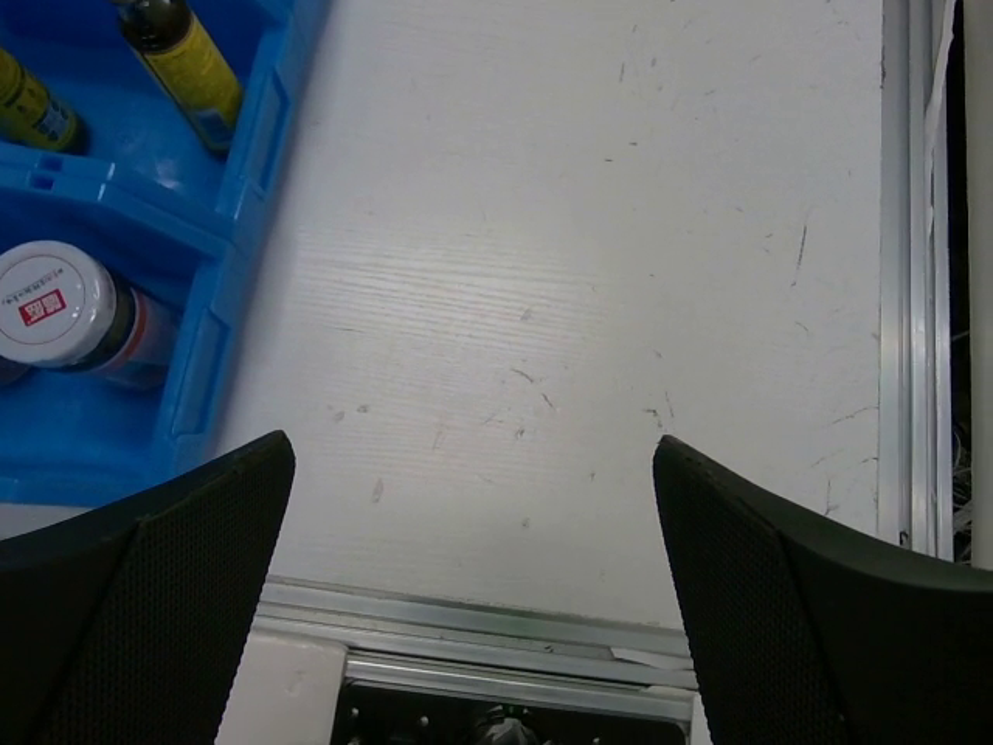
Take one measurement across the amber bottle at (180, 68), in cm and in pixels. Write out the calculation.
Physical size ≈ 3.7 cm
Edge pixels: (159, 84), (214, 43)
Size in pixels = √((214 − 159)² + (84 − 43)²) = 69 px
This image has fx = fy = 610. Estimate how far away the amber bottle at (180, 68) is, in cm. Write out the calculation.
Depth = focal length × physical size / size in pixels = 610 × 3.7 / 69 = 32.7 cm
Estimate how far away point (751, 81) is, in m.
0.427
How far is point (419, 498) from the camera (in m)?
0.371
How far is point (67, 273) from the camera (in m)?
0.286
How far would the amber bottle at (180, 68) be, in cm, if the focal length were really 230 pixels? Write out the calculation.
Depth = focal length × physical size / size in pixels = 230 × 3.7 / 69 = 12.3 cm
